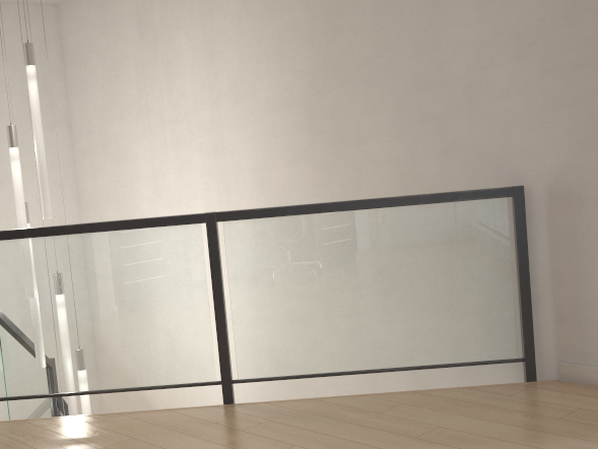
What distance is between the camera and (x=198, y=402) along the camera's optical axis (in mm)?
6989

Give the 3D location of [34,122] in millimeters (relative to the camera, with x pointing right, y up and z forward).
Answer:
(-1671, 643, 5649)

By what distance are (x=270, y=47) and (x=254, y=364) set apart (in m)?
2.24

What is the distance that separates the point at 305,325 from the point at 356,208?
0.66 meters

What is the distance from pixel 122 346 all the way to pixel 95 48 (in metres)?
3.53

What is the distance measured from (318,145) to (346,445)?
2294mm

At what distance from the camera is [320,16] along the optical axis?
18.1ft

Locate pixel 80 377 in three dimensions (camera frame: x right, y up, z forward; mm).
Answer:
(-1147, -803, 4714)

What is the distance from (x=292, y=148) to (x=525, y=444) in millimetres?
2719

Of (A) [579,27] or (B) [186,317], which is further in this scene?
(B) [186,317]

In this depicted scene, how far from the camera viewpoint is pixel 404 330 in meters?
4.64

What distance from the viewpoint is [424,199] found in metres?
4.55

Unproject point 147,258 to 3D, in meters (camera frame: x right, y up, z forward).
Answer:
(-0.78, -0.18, 4.64)

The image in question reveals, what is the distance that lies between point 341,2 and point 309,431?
2.60m

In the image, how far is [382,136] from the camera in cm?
527

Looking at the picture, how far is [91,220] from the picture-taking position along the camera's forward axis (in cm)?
782

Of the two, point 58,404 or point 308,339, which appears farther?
point 58,404

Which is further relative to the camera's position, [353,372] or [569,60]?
[353,372]

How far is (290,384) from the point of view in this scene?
616cm

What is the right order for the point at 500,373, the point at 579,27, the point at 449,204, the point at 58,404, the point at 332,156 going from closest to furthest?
the point at 579,27, the point at 449,204, the point at 500,373, the point at 332,156, the point at 58,404

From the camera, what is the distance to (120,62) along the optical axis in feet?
23.6

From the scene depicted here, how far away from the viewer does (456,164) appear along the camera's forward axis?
4911mm

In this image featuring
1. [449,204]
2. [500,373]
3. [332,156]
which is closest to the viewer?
[449,204]
